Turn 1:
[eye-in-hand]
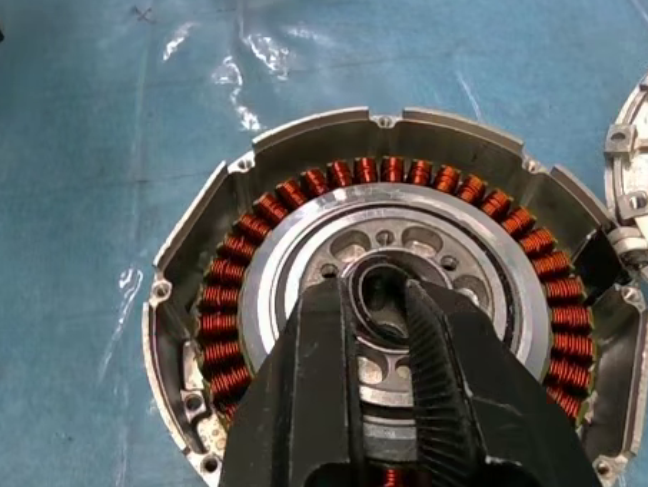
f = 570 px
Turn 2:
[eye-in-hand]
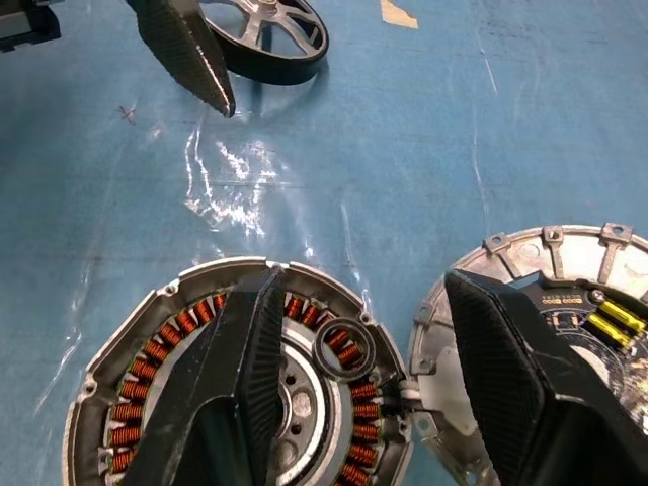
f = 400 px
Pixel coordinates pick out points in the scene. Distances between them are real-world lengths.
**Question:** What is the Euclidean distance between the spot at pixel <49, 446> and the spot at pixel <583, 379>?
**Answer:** 14.9 cm

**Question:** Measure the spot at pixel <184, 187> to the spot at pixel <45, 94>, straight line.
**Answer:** 8.5 cm

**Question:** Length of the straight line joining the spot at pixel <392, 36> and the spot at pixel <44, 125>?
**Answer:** 21.0 cm

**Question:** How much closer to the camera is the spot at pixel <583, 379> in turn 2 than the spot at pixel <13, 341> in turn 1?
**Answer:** 7.6 cm

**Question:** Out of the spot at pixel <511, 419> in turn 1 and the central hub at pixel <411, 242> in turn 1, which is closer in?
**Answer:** the spot at pixel <511, 419> in turn 1

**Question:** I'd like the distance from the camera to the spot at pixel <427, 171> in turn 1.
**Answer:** 12.6 cm

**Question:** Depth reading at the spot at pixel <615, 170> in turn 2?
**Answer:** 23.7 cm

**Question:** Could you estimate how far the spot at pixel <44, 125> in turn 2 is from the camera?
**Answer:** 18.0 cm

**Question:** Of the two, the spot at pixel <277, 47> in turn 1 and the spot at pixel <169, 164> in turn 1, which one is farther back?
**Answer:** the spot at pixel <277, 47> in turn 1

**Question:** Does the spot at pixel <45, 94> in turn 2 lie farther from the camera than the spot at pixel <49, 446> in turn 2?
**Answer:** yes

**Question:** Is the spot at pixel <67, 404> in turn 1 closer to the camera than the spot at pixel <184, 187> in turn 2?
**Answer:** yes

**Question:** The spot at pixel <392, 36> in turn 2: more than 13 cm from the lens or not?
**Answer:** yes

